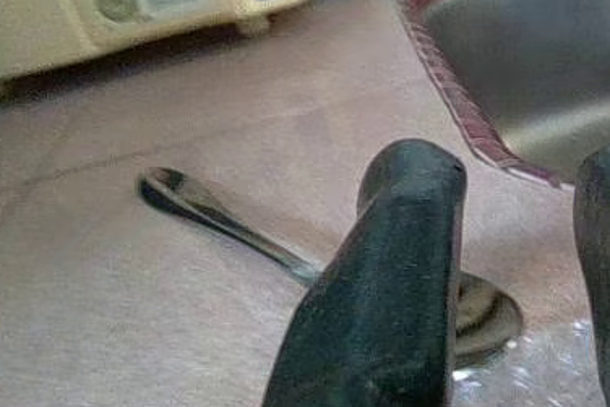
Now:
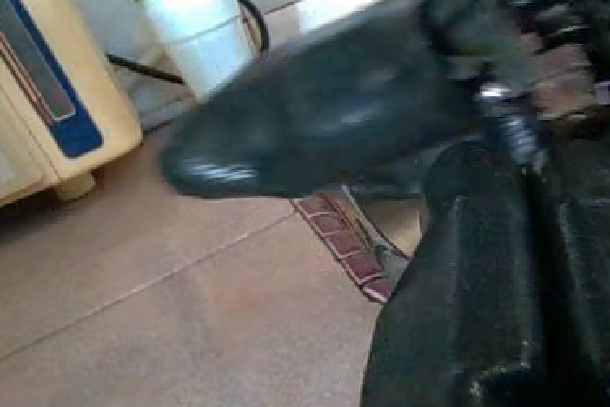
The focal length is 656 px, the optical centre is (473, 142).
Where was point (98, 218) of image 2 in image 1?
[267, 52]
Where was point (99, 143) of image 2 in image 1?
out of view
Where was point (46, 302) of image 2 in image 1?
[221, 108]
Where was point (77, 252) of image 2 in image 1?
[248, 75]
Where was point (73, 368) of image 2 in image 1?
[237, 159]
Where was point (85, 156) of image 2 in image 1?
out of view
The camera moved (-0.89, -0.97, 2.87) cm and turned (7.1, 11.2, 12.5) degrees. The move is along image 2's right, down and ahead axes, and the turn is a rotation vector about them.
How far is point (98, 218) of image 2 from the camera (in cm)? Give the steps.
Same point in image 1: (267, 52)
Lens distortion: small
Corrected for the turn = (267, 52) rotated by (-7.1, -11.2, -12.5) degrees = (110, 194)
Disparity in y = 194 − 218 = -24 px
Pixels from centre = 194 − 142 = 52 px
Depth = (focal length × move down − pixels from centre × move ahead) ÷ disparity = (656 × (-0.97) − 52 × 2.87) ÷ (-24) = (-636.32 − 149.24) ÷ (-24) = -785.56 ÷ (-24) = 32.7 cm
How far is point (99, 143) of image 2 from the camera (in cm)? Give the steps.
Same point in image 1: out of view, so can't triangulate
Estimated depth ≈ 31.9 cm
